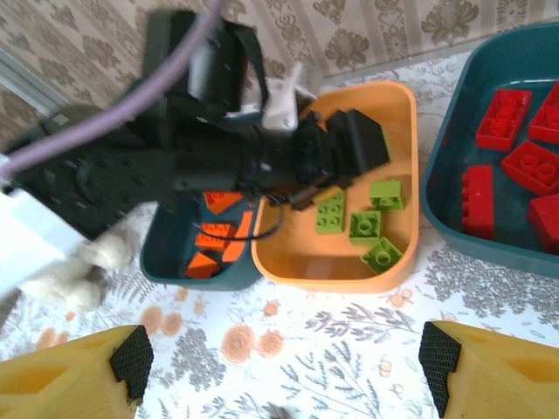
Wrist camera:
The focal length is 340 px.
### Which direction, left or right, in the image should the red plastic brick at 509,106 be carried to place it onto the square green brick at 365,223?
left

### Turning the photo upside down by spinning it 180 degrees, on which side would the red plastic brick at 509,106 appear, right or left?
left

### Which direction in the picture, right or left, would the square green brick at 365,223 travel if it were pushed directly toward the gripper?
left

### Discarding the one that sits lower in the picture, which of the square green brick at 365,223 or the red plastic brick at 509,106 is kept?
the red plastic brick

